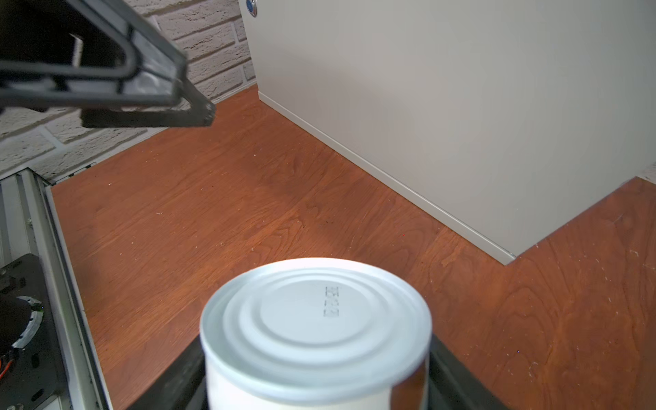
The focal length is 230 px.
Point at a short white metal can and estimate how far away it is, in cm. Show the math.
Pixel: (316, 330)
Opposite edges: (200, 333), (432, 333)
Span in the image = 432 - 200 = 232 px
Actual span ≈ 6.9 cm
Depth = focal length × actual span / span in the image = 230 × 6.9 / 232 = 6.8 cm
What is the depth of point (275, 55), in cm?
40.5
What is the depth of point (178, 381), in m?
0.07
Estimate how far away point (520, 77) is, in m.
0.18
